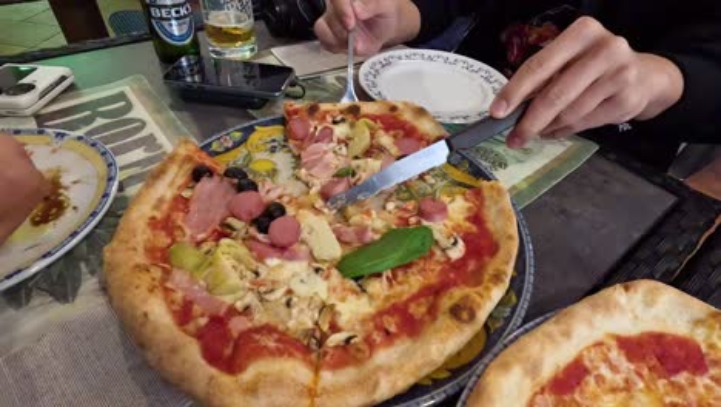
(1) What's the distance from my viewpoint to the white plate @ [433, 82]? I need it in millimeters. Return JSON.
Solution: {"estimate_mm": 888}
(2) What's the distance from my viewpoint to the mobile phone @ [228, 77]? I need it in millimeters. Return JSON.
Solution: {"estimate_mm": 850}
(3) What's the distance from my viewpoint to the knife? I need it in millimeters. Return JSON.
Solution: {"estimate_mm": 690}
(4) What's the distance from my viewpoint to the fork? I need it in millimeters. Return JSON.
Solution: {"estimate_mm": 854}
